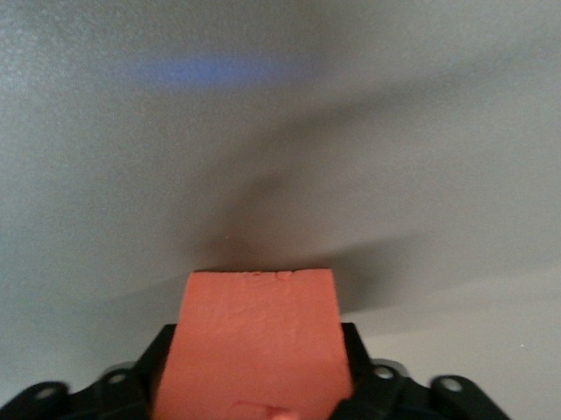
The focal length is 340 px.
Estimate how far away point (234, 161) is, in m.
0.115
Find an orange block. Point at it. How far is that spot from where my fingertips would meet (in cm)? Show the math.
Where the fingertips would meet: at (260, 334), depth ~ 16.4 cm
Orange block: at (258, 353), depth ~ 11.5 cm
Forward = object depth - fingertip depth = 11.5 - 16.4 = -4.9 cm
Right of the fingertips ~ 0.2 cm
Down from the fingertips ~ -1.1 cm
Distance = sqrt(forward**2 + right**2 + down**2) = sqrt((-4.9)**2 + 0.2**2 + (-1.1)**2) = 5.0 cm
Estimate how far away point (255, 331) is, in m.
0.122
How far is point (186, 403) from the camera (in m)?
0.102
